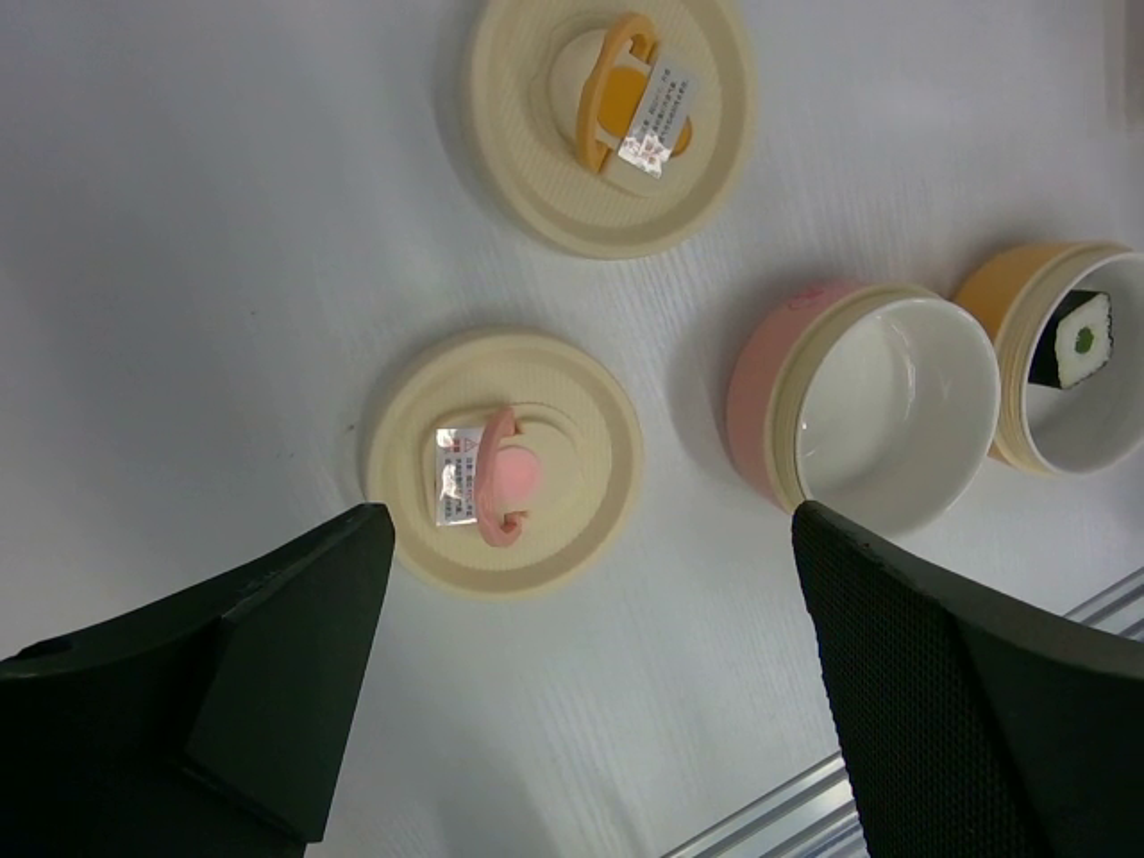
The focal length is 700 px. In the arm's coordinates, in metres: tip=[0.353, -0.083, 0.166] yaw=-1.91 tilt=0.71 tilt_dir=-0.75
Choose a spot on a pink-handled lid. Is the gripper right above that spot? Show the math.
Pink-handled lid: at (506, 469)
Where the gripper would land: (476, 404)
Error right in the picture ≈ 0.010 m
Error up in the picture ≈ -0.026 m
Picture right, in the arm's axes = (cos(yaw), sin(yaw)) = (cos(-1.91), sin(-1.91)) = (-0.333, -0.943)
Picture up, in the arm's axes = (-sin(yaw), cos(yaw)) = (0.943, -0.333)
Move = error right × picture right + error up × picture up = 0.010 × (-0.333, -0.943) + (-0.026) × (0.943, -0.333) = (-0.028, -0.001) m
New position = tip + move = (0.353, -0.083) + (-0.028, -0.001) = (0.325, -0.084) m
Length of the move = √((-0.028)² + (-0.001)²) = 0.028 m
Lined up (within 0.02 m)? 0.028 ≥ 0.02, so no
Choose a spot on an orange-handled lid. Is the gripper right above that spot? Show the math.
Orange-handled lid: at (608, 117)
Where the gripper would land: (476, 404)
Error right in the picture ≈ 0.051 m
Error up in the picture ≈ 0.107 m
Picture right, in the arm's axes = (cos(yaw), sin(yaw)) = (cos(-1.91), sin(-1.91)) = (-0.333, -0.943)
Picture up, in the arm's axes = (-sin(yaw), cos(yaw)) = (0.943, -0.333)
Move = error right × picture right + error up × picture up = 0.051 × (-0.333, -0.943) + 0.107 × (0.943, -0.333) = (0.084, -0.084) m
New position = tip + move = (0.353, -0.083) + (0.084, -0.084) = (0.437, -0.167) m
Length of the move = √(0.084² + (-0.084)²) = 0.119 m
Lined up (within 0.02 m)? 0.119 ≥ 0.02, so no
